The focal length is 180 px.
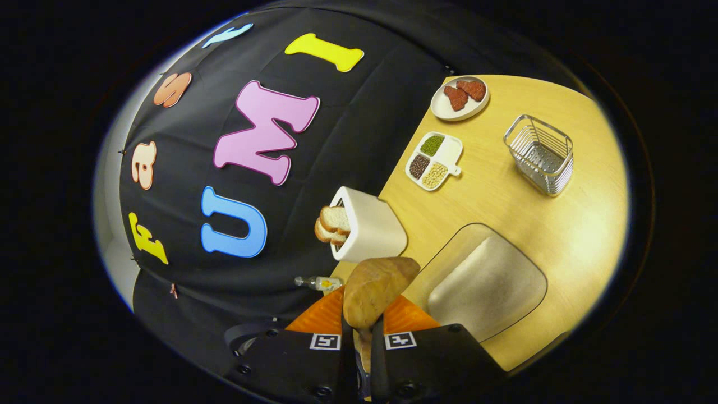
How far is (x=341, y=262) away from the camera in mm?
720

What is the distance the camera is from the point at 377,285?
9.1cm

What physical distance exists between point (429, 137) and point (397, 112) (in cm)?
22.9

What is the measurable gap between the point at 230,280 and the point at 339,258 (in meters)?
0.68

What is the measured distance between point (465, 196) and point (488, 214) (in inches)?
2.98

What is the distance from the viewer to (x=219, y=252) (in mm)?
573

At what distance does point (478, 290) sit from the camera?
230 mm

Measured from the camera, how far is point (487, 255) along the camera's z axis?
24.7 cm

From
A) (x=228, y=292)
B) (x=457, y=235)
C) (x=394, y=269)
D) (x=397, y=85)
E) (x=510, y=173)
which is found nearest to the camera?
(x=394, y=269)

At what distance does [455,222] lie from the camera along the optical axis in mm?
344

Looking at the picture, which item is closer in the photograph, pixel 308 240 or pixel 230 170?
pixel 230 170

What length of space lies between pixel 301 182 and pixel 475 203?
0.53m

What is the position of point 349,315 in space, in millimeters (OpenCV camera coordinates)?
(-6, 69, 84)

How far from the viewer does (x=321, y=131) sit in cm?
55.6

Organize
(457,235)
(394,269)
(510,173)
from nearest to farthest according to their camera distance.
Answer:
(394,269)
(510,173)
(457,235)

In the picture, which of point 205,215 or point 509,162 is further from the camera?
point 205,215

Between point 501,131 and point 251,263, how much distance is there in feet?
3.24

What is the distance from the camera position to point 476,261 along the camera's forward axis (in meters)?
0.26

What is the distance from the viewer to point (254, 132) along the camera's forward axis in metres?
0.48

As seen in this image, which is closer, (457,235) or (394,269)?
(394,269)

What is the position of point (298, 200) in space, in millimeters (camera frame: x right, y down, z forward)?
(-220, -28, 621)

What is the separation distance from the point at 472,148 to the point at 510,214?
0.20m

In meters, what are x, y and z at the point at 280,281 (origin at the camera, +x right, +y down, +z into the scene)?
(-0.367, 0.393, 0.718)
